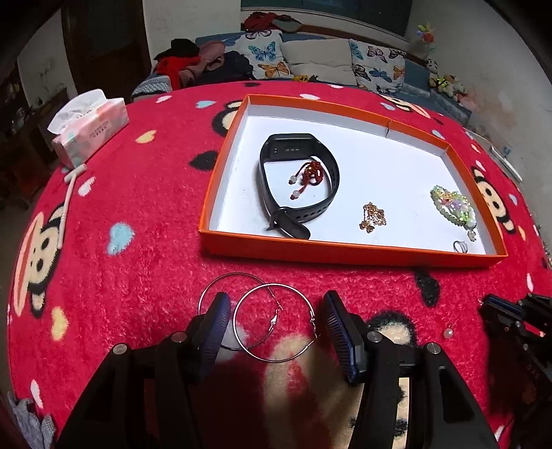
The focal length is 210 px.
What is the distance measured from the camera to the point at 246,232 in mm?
148

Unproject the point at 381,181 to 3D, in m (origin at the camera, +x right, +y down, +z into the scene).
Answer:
(0.105, -0.059, 0.187)

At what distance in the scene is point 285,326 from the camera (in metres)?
0.120

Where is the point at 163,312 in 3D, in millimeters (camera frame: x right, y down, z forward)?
(-73, 47, 118)

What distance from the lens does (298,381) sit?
103 mm

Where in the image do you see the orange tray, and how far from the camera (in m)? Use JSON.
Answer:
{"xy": [344, 249], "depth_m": 0.119}

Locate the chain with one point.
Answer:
(373,216)

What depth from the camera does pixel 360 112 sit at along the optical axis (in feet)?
0.694

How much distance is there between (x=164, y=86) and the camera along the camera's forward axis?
77.1cm

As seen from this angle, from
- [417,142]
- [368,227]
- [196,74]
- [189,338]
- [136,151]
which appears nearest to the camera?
[189,338]

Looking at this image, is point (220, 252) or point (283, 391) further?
point (220, 252)

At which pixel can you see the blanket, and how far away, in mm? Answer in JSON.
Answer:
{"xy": [145, 262], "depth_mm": 134}

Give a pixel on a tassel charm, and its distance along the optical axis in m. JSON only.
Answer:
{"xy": [311, 174], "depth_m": 0.169}

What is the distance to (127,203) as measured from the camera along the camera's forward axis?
16.1 cm

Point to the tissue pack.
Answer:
(90, 126)

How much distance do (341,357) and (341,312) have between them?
0.075 ft

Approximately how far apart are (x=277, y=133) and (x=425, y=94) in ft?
7.850

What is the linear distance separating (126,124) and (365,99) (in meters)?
0.421

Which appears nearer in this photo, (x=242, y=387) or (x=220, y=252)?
(x=242, y=387)

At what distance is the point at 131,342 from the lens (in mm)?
105

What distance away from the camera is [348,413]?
0.299 ft

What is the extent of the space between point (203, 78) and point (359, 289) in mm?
1416
